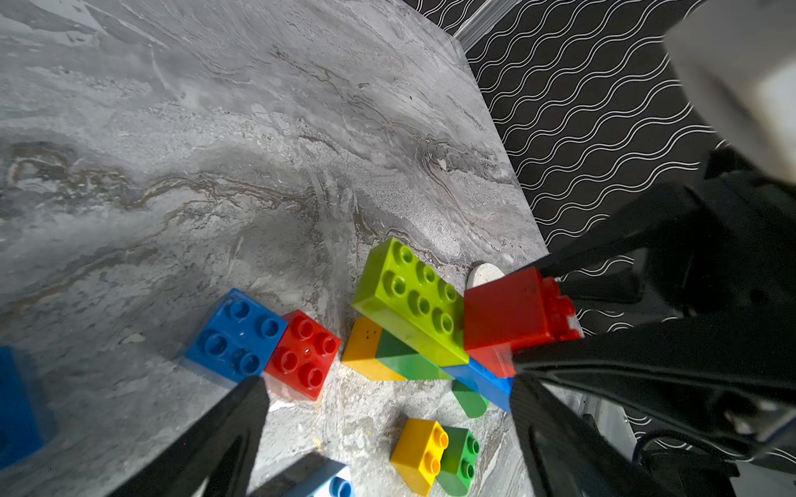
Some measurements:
Seen by the camera, which item is not farther left, the blue brick at pixel (241, 334) or the lime green oblong brick at pixel (404, 297)? -> the lime green oblong brick
If the picture were mirrored vertically, on which side of the blue brick at pixel (241, 334) would the lime green oblong brick at pixel (404, 297) show up, right or left? -> right
